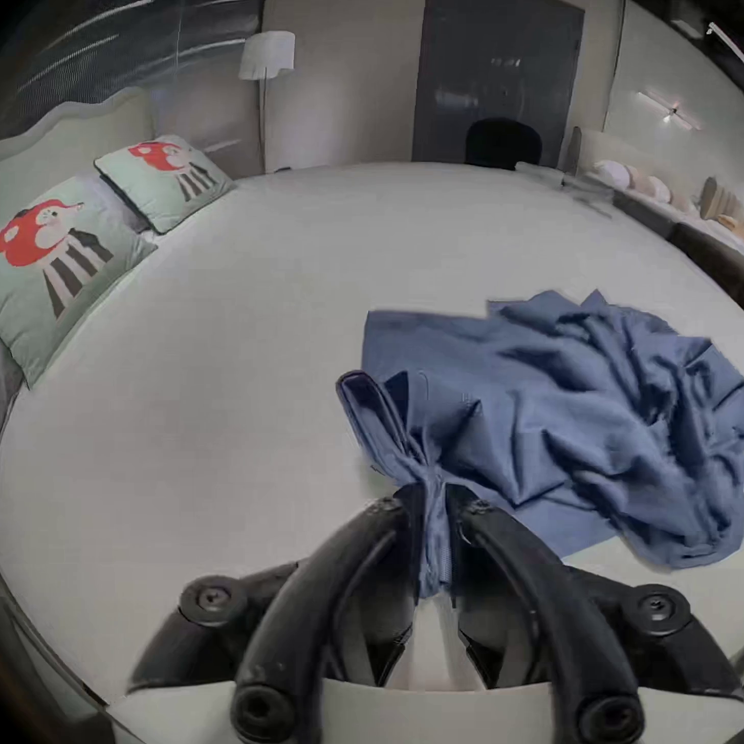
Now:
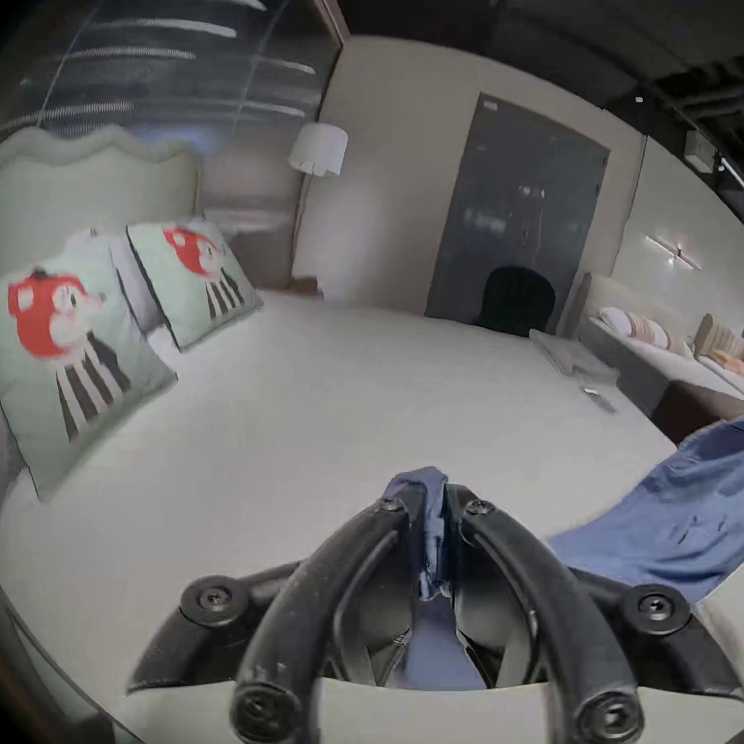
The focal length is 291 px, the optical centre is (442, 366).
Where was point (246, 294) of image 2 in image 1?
[218, 177]
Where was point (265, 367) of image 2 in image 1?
[241, 213]
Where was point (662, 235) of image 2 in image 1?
[654, 92]
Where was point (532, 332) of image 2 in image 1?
[519, 164]
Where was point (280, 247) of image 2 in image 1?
[248, 151]
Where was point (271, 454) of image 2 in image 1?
[244, 252]
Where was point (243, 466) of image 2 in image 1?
[216, 267]
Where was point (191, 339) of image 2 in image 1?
[167, 224]
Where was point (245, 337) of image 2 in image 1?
[222, 206]
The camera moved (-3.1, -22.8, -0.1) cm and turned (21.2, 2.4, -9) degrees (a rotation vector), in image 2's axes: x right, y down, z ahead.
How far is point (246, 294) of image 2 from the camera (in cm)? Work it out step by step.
In image 1: (218, 177)
Lens distortion: too large to triangulate
Estimated depth ≈ 82.2 cm
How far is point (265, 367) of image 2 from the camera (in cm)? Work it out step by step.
In image 1: (241, 213)
Lens distortion: too large to triangulate
Estimated depth ≈ 61.1 cm
